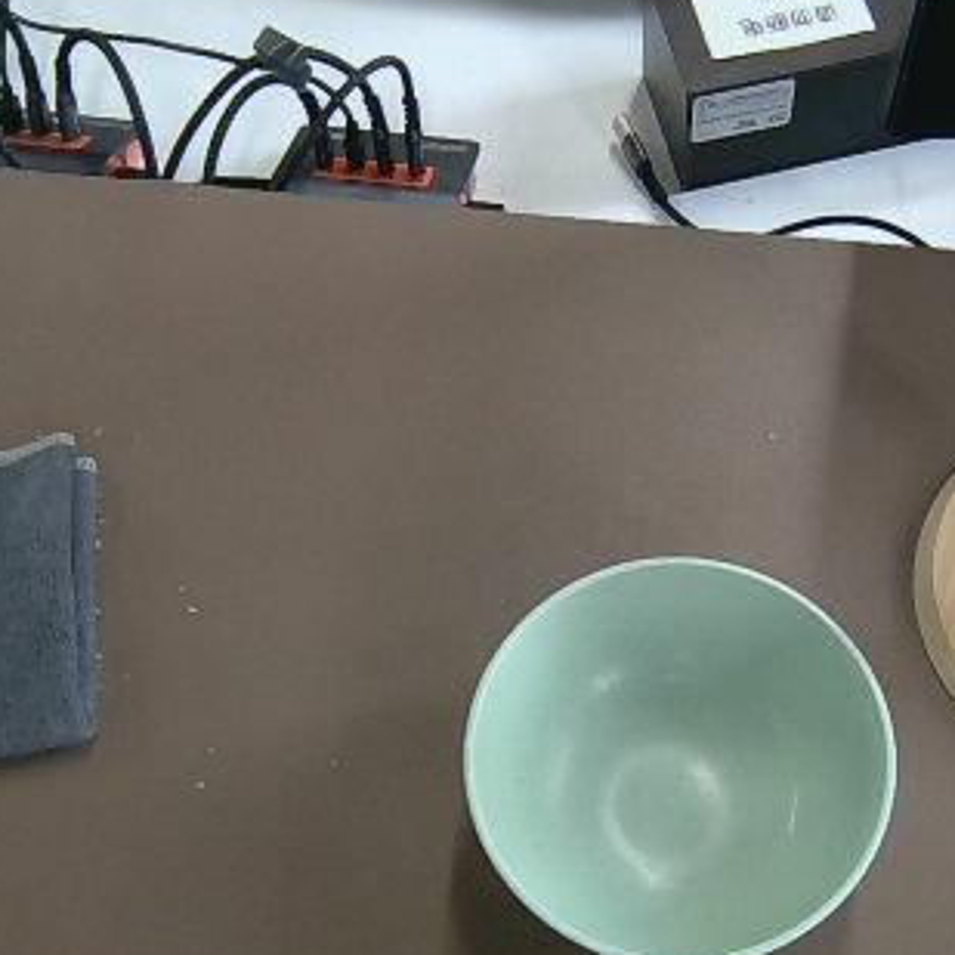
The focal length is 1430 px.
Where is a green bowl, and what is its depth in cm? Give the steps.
Pixel: (681, 758)
Edges: (465, 763), (894, 763)
Size in pixels = 894 − 465 = 429 px
Physical size ≈ 13.3 cm
Depth = focal length × physical size / size in pixels = 1430 × 13.3 / 429 = 44.3 cm
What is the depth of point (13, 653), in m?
0.504
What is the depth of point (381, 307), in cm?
57.5
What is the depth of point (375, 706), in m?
0.510
